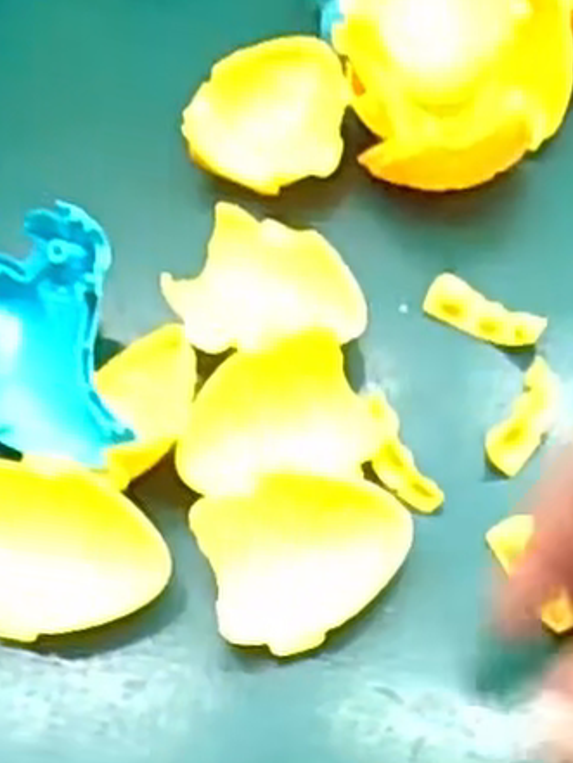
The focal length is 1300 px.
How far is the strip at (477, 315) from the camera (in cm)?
31.9
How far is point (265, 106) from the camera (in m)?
0.328
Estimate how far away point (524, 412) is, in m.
0.301
